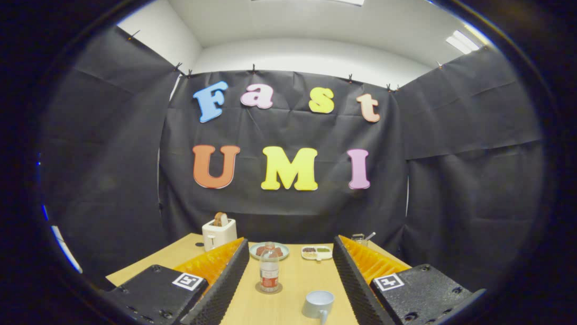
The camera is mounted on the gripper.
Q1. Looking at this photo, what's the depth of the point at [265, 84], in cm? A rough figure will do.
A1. 113 cm

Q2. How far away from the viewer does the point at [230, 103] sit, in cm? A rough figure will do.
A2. 108 cm

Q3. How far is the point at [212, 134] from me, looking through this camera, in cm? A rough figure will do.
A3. 104 cm

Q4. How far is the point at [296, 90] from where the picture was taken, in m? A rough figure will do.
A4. 1.13 m

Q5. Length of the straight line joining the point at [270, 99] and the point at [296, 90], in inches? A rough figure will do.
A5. 8 in

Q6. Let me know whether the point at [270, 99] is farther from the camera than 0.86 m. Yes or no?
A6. yes

